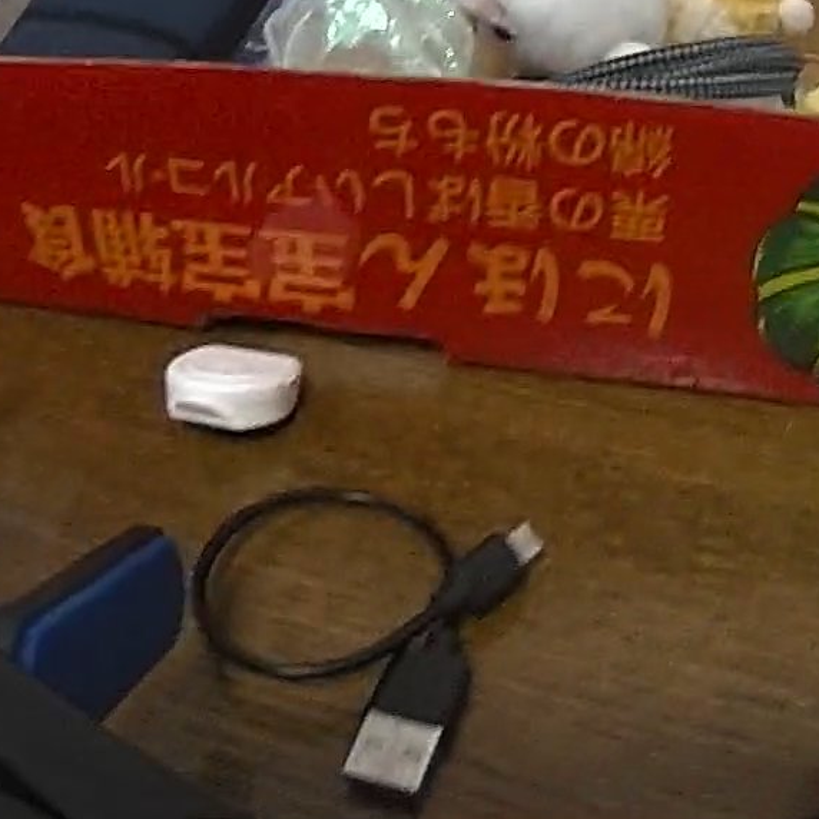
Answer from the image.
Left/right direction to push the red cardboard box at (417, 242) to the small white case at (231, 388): left.
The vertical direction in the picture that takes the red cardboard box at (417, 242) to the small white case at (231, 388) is down.
